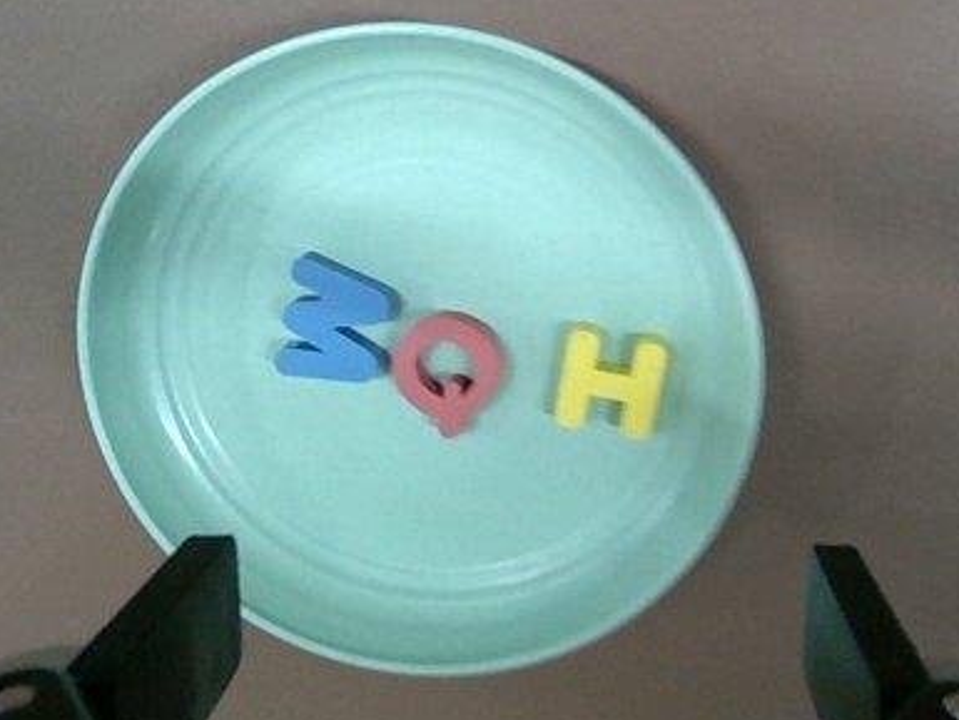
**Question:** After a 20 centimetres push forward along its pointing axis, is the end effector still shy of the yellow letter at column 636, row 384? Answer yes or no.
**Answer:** No.

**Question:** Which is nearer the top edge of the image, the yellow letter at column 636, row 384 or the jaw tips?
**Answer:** The yellow letter at column 636, row 384 is closer to the top edge than the jaw tips.

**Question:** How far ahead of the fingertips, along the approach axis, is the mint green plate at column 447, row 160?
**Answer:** Looks like 13.1 centimetres.

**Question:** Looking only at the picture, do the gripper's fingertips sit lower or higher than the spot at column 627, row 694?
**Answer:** The gripper's fingertips are higher in the picture.

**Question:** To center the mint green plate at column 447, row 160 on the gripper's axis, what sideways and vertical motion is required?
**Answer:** Move 3.1 centimetres left and 7.1 centimetres up.

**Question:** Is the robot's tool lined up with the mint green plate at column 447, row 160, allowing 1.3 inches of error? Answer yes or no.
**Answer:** No.

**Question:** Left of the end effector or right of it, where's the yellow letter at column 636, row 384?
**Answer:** Should be right.

